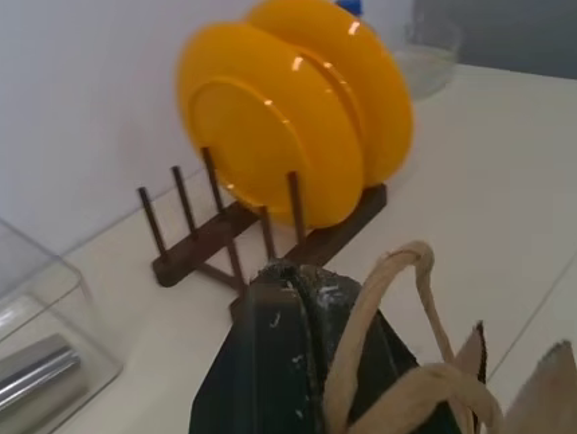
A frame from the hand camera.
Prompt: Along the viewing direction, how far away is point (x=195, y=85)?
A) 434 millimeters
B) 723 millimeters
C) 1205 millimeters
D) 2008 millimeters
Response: A

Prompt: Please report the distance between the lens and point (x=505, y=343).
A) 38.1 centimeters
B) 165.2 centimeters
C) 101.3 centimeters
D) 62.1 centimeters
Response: A

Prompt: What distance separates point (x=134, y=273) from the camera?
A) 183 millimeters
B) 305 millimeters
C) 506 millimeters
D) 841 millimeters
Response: C

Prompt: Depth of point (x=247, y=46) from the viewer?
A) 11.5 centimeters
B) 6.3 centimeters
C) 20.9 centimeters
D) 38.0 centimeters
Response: D

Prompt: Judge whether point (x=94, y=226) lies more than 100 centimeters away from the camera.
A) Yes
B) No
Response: B

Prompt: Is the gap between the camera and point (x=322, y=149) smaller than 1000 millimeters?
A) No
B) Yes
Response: B

